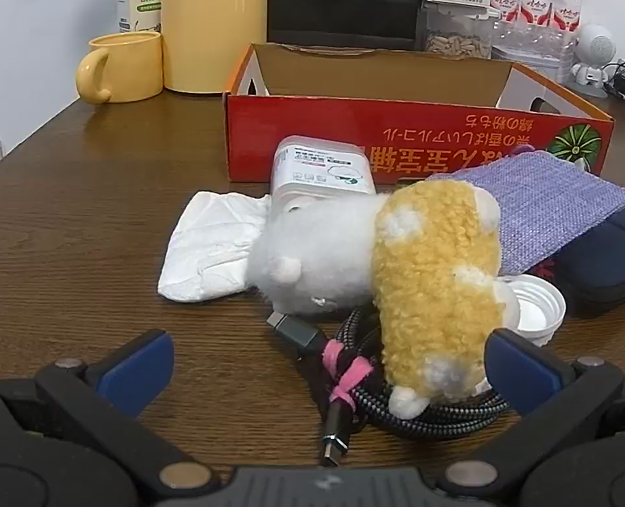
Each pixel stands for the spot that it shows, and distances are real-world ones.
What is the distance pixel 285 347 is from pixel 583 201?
17.8 centimetres

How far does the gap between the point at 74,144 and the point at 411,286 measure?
398mm

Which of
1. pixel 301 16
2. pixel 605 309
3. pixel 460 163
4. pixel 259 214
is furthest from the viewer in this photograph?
pixel 301 16

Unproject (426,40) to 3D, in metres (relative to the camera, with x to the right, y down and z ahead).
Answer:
(0.171, -0.321, 0.676)

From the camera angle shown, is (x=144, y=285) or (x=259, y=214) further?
(x=259, y=214)

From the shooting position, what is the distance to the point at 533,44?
0.724m

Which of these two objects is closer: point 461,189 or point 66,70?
point 461,189

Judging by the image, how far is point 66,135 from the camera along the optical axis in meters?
0.468

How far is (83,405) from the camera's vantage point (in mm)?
80

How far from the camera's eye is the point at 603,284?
0.238 m

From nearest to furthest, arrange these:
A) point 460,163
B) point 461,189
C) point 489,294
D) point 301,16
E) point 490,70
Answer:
1. point 489,294
2. point 461,189
3. point 460,163
4. point 490,70
5. point 301,16

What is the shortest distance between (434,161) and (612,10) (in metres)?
0.706

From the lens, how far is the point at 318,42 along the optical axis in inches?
26.74

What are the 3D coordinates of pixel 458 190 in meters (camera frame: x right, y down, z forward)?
(0.063, -0.027, 0.204)

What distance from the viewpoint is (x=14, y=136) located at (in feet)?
2.852

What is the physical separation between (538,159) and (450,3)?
17.06 inches

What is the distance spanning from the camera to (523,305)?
211 mm

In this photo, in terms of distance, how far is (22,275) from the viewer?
10.49 inches

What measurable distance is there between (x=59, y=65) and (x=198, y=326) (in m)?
0.799

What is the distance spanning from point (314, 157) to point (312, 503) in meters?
0.265

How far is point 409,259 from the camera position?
0.625 feet

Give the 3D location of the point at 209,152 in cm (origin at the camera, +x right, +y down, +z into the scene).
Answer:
(-9.3, -9.0, 42.7)
